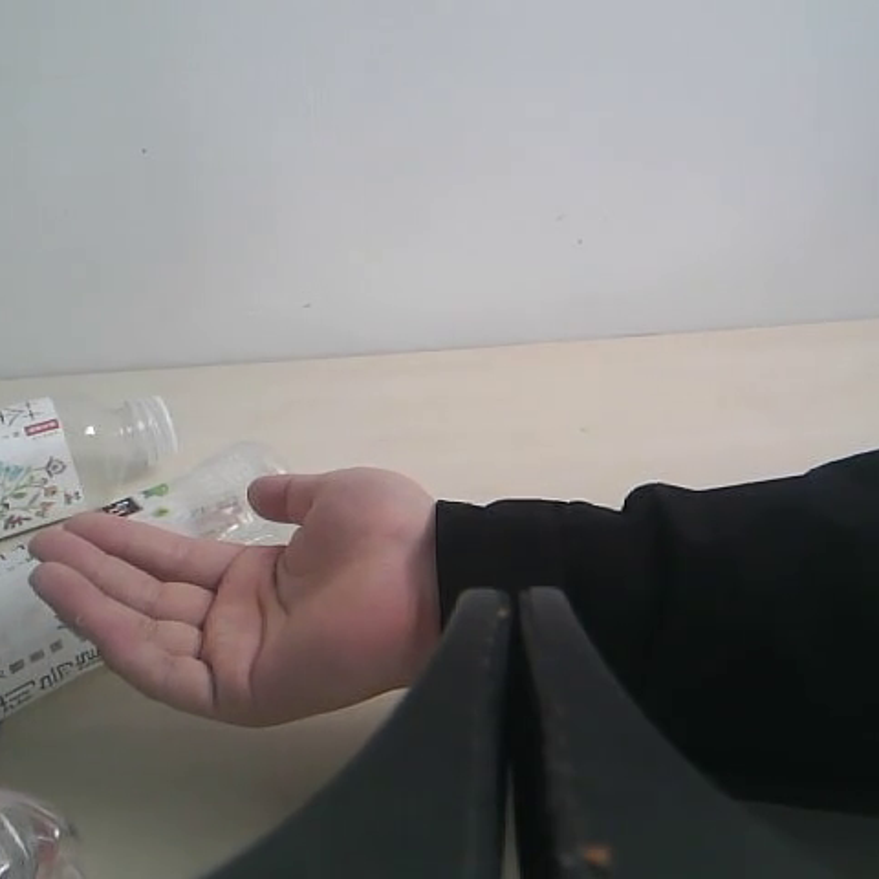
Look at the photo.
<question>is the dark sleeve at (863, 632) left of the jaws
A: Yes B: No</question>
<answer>B</answer>
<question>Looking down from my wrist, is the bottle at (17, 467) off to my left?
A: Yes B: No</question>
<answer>A</answer>
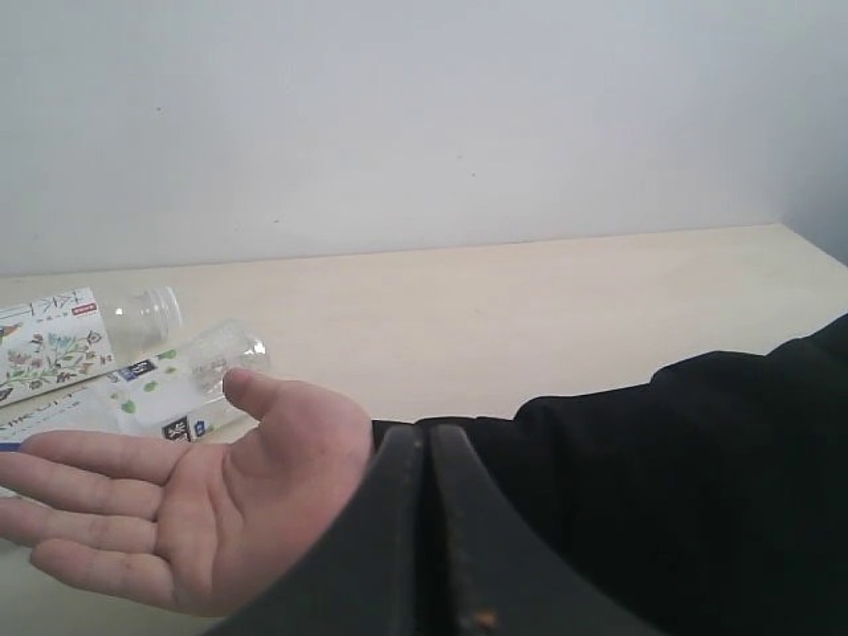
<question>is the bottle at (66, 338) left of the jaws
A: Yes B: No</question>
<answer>A</answer>
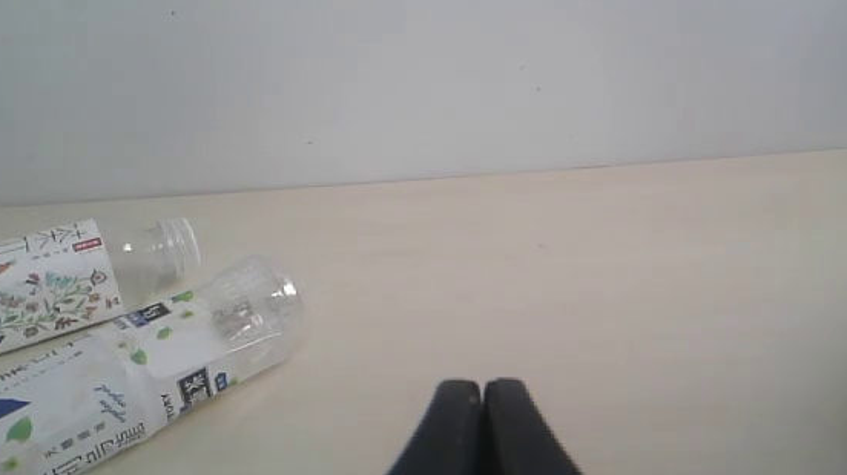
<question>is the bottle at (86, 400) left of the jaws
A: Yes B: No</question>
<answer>A</answer>
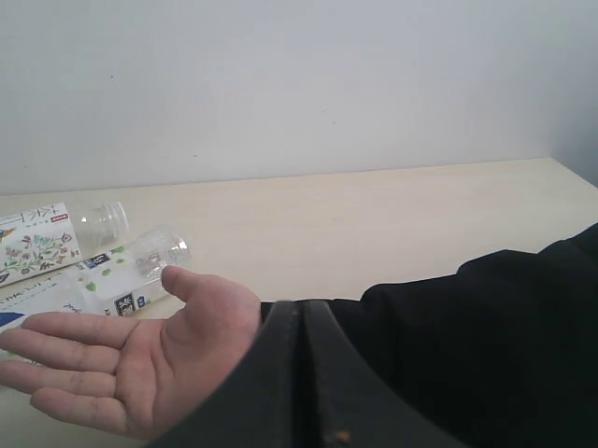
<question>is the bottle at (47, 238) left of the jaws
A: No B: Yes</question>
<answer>B</answer>
